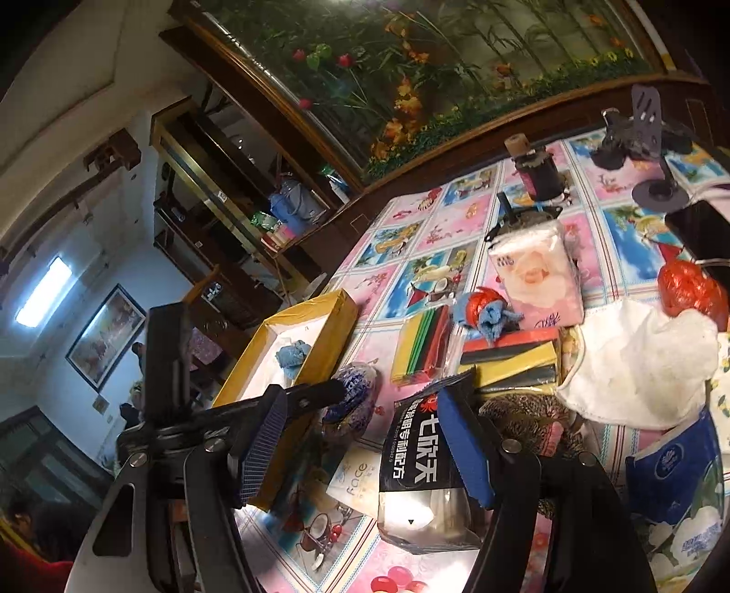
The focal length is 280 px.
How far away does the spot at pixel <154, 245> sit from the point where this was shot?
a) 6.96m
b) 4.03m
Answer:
b
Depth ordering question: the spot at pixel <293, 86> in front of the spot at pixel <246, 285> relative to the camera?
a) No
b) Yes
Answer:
b
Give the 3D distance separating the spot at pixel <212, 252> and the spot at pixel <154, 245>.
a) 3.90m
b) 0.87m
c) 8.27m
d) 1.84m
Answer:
d
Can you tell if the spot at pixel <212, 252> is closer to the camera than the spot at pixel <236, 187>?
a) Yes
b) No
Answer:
b
